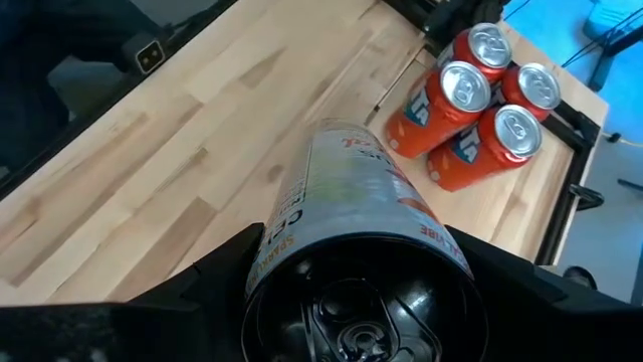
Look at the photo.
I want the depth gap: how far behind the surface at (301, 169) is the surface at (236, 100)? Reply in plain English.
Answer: The depth of the surface at (236, 100) exceeds that of the surface at (301, 169) by 41.6 centimetres.
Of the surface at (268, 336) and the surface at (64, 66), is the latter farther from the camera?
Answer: yes
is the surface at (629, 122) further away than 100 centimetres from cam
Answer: yes
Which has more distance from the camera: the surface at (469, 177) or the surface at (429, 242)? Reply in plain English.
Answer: Checking the surface at (429, 242) against the surface at (469, 177), the farther from the camera turns out to be the surface at (469, 177).
